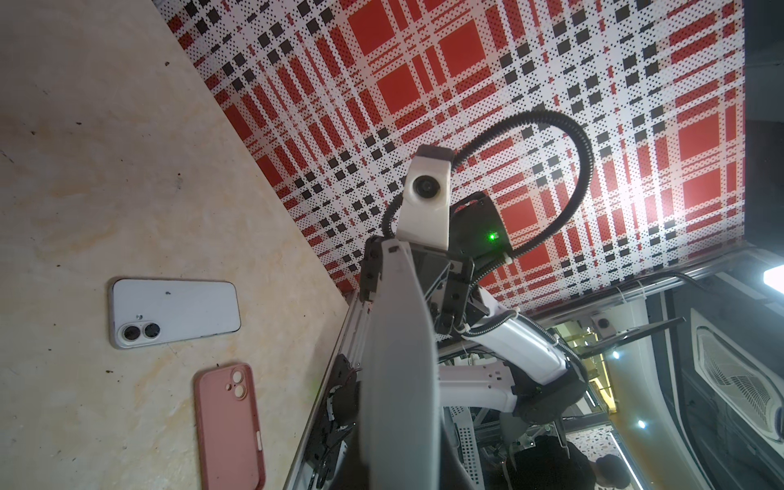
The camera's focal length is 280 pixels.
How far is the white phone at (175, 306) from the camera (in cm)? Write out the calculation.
Real size ≈ 6.9 cm
Opposite edges: (175, 280), (175, 340)
Apparent size = 340 - 280 = 60 px
Depth = focal length * real size / apparent size = 280 * 6.9 / 60 = 32.2 cm
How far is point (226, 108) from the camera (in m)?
0.612
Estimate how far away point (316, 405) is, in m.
0.498
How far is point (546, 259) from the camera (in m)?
0.707
